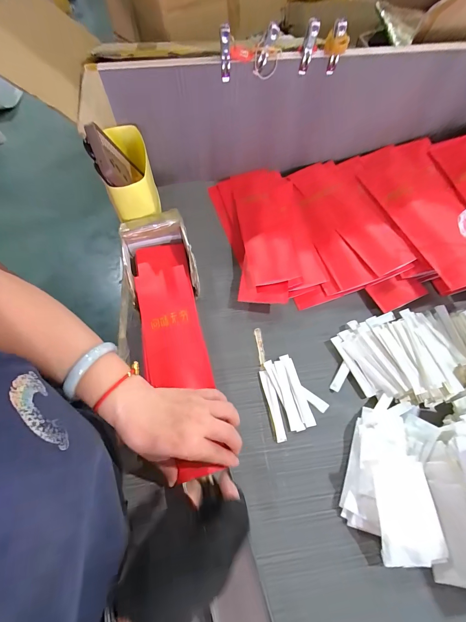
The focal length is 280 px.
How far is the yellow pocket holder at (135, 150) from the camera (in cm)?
46.6
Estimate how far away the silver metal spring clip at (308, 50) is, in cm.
40.9
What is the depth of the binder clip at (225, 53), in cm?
41.1
